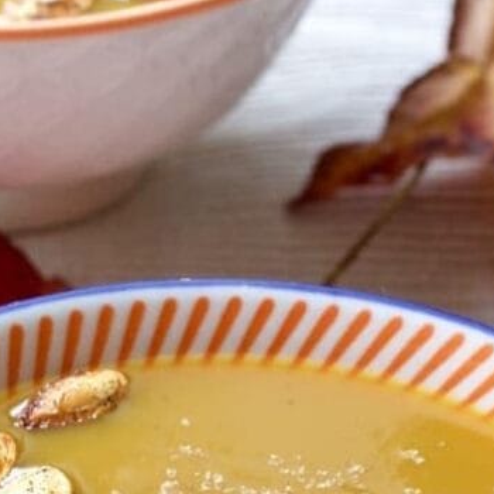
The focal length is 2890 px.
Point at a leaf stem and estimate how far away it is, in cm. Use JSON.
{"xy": [376, 223], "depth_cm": 55.2}
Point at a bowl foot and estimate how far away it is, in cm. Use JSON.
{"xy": [43, 202], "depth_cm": 55.5}
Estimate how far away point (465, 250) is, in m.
0.553
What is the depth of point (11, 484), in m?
0.427
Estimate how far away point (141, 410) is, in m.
0.442
